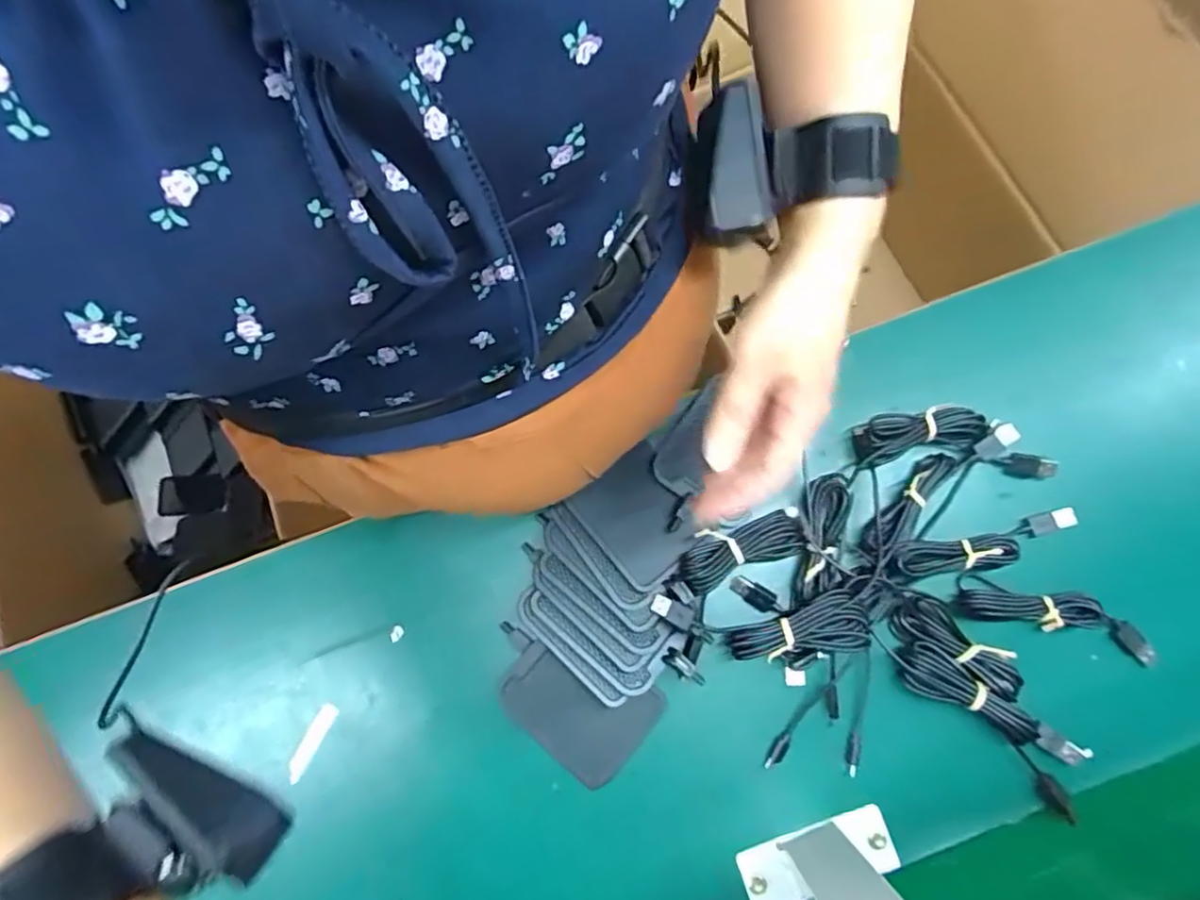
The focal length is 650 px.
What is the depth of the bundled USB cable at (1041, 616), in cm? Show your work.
Edges: (952, 600), (1156, 656)
Real size ≈ 14.7 cm
Apparent size = sqrt((1156 - 952)^2 + (656 - 600)^2) = 212 px
Depth = focal length * real size / apparent size = 650 * 14.7 / 212 = 45.1 cm
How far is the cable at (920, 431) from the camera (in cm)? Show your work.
Edges: (851, 450), (1010, 423)
Real size ≈ 11.7 cm
Apparent size = sqrt((1010 - 851)^2 + (450 - 423)^2) = 161 px
Depth = focal length * real size / apparent size = 650 * 11.7 / 161 = 47.2 cm
